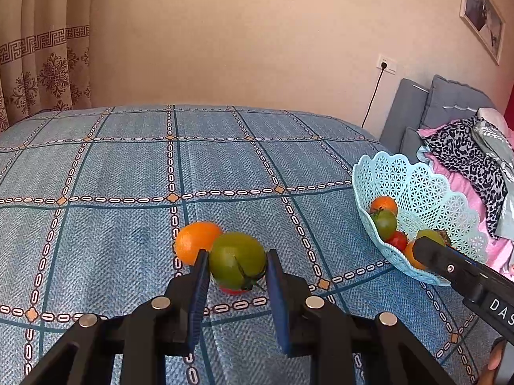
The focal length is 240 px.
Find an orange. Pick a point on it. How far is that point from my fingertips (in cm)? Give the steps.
Where the fingertips would meet: at (234, 260), depth ≈ 13.1 cm
Orange: at (197, 236), depth ≈ 19.1 cm
Ahead = object depth - fingertip depth = 19.1 - 13.1 = 6.0 cm
Right of the fingertips ≈ -3.0 cm
Down from the fingertips ≈ -0.3 cm
Total distance = sqrt(ahead^2 + right^2 + down^2) = sqrt(6.0^2 + (-3.0)^2 + (-0.3)^2) = 6.7 cm
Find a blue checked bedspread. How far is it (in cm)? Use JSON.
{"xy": [63, 220], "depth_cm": 20.2}
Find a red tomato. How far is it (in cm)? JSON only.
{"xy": [400, 239], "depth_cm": 22.8}
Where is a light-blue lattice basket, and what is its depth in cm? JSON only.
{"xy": [424, 196], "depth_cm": 29.3}
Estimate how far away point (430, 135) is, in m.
1.116
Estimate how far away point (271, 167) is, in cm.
33.2
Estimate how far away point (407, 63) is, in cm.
109.6
